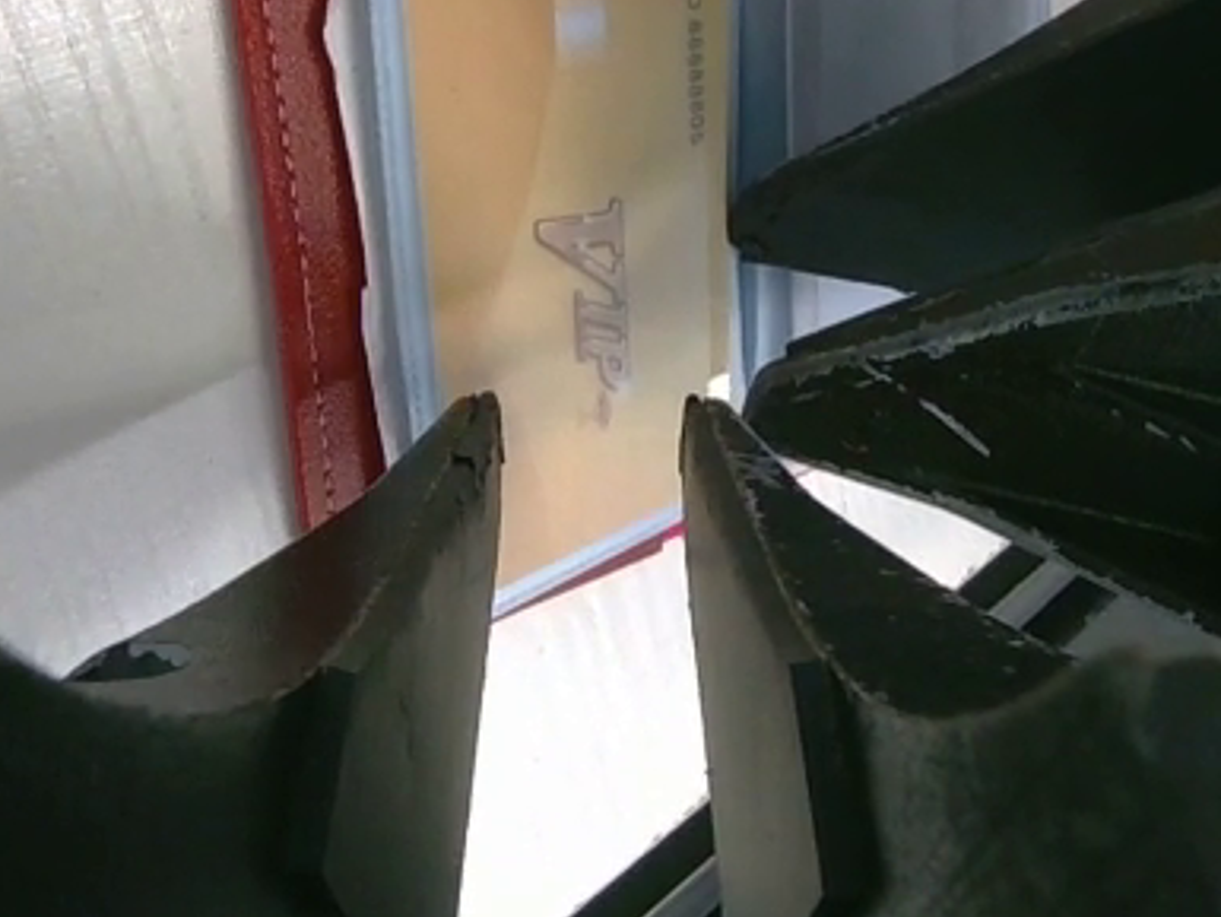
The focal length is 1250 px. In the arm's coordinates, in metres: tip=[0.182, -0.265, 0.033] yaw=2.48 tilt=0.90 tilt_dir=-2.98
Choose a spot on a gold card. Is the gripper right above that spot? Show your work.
Gold card: pixel (569, 61)
Where the gripper would land: (490, 379)
Error right in the image ≈ 0.013 m
Error up in the image ≈ 0.040 m
Image right, in the arm's axes = (cos(yaw), sin(yaw)) = (cos(2.48), sin(2.48)) = (-0.789, 0.614)
Image up, in the arm's axes = (-sin(yaw), cos(yaw)) = (-0.614, -0.789)
Move = error right * image right + error up * image up = 0.013 * (-0.789, 0.614) + 0.040 * (-0.614, -0.789) = (-0.035, -0.024) m
Goal = tip + move = (0.182, -0.265) + (-0.035, -0.024) = (0.147, -0.289) m
Length of the move = sqrt((-0.035)^2 + (-0.024)^2) = 0.042 m
Lined up (within 0.02 m)? 0.042 >= 0.02, so no
